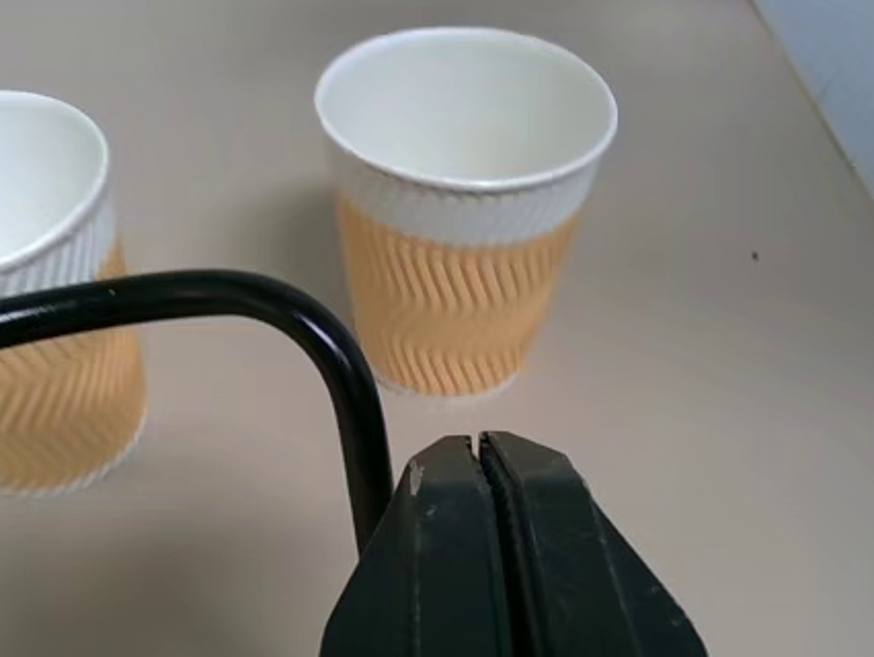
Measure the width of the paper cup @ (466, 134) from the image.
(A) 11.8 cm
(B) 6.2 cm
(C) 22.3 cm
B
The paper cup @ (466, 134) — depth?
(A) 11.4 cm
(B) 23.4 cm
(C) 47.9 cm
B
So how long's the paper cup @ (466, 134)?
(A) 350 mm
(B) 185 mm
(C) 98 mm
C
